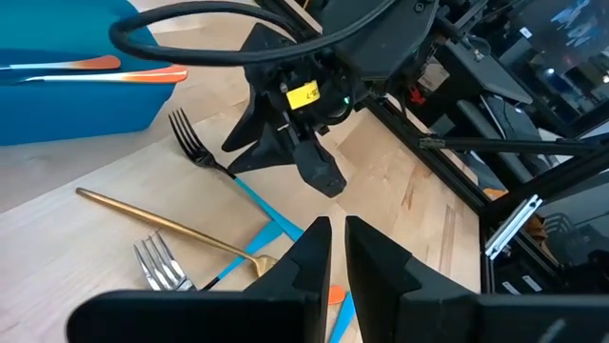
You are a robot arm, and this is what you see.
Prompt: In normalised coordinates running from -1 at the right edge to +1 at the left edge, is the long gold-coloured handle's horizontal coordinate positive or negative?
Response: Positive.

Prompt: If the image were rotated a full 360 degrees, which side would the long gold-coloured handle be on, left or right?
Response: Left.

